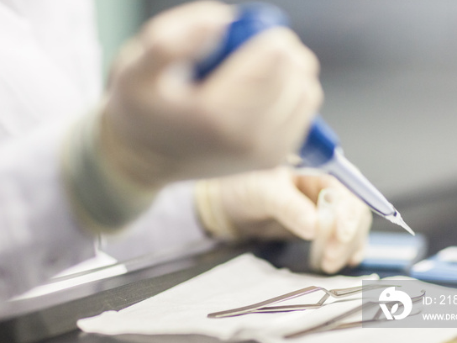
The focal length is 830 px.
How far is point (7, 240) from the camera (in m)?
0.50
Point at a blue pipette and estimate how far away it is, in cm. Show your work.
Pixel: (318, 130)
Edges: (233, 23), (411, 233)
Size in pixels = √((411 - 233)² + (233 - 23)²) = 275 px
Physical size ≈ 16.1 cm
Distance = focal length · physical size / size in pixels = 830 · 16.1 / 275 = 48.6 cm
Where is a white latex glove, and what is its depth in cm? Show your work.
Pixel: (187, 114)
Edges: (66, 182), (303, 46)
Size in pixels = √((303 - 66)² + (182 - 46)²) = 273 px
Physical size ≈ 14.6 cm
Distance = focal length · physical size / size in pixels = 830 · 14.6 / 273 = 44.4 cm
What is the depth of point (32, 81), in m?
0.81
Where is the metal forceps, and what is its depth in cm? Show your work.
Pixel: (291, 296)
Edges: (207, 316), (392, 286)
Size in pixels = √((392 - 207)² + (316 - 286)²) = 187 px
Physical size ≈ 12.7 cm
Distance = focal length · physical size / size in pixels = 830 · 12.7 / 187 = 56.4 cm
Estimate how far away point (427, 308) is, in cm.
55.1
